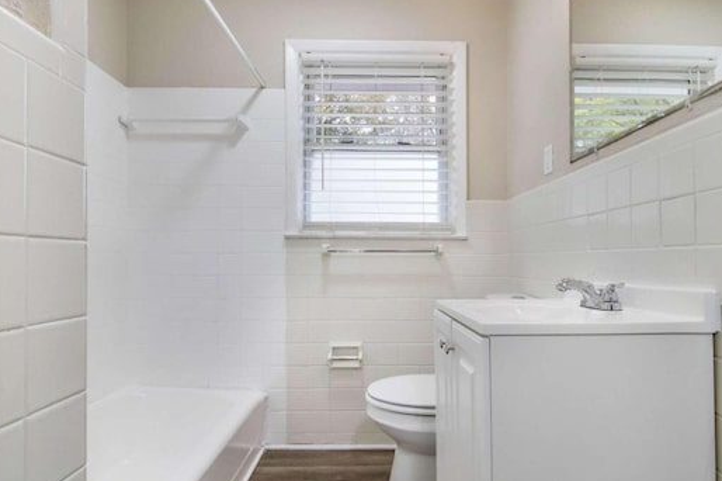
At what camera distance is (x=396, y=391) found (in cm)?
154

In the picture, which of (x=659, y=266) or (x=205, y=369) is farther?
(x=205, y=369)

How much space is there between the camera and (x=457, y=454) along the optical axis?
970 mm

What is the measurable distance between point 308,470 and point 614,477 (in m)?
1.43

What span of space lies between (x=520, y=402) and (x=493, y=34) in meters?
2.02

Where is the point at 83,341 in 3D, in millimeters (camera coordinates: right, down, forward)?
(-415, 152, 609)

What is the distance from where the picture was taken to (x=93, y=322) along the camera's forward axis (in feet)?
6.12

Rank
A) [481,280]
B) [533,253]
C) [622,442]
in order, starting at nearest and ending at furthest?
[622,442] → [533,253] → [481,280]

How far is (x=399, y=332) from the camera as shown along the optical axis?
208 cm

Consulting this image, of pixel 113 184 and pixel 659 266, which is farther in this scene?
pixel 113 184

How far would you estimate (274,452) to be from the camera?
2.01 m

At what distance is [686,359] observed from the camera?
79 centimetres

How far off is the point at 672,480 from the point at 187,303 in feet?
6.71

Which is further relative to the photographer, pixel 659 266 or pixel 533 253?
pixel 533 253

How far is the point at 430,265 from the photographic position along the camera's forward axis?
211 centimetres

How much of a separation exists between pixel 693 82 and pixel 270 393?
2041 mm

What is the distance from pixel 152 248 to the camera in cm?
214

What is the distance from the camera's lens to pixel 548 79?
1651mm

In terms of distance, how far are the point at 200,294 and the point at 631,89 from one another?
2.01 metres

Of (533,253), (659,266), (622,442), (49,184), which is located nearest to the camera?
(49,184)

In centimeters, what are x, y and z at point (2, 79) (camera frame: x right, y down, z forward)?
(-40, -18, 47)

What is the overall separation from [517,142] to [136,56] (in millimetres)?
2026

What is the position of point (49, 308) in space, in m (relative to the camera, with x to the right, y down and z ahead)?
(-0.41, 0.09, 0.54)
